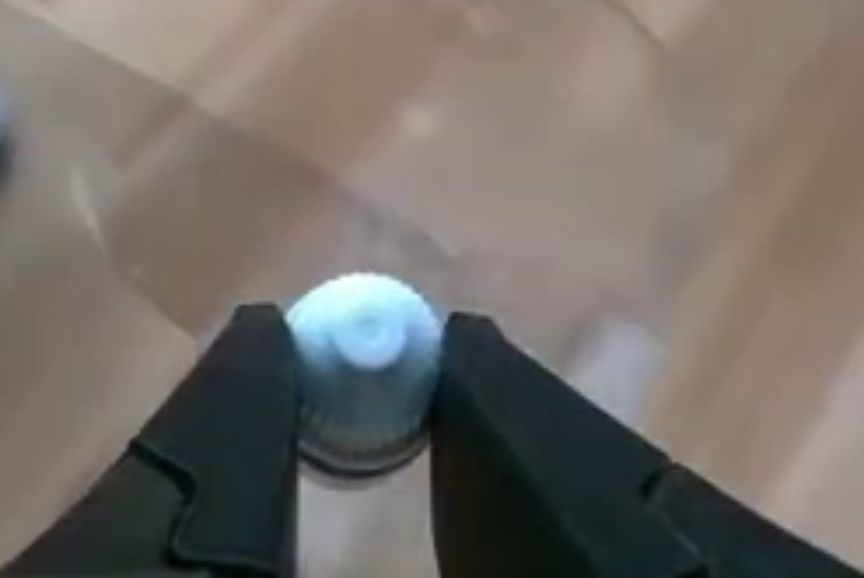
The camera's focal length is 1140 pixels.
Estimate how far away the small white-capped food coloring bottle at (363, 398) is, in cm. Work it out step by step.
True span ≈ 1.8 cm
Opposite edges: (363, 274), (363, 478)
Apparent span = 478 - 274 = 204 px
Depth = focal length · true span / apparent span = 1140 · 1.8 / 204 = 10.1 cm
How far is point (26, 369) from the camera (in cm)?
27.0
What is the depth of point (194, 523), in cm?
6.6
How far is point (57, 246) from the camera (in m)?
0.282
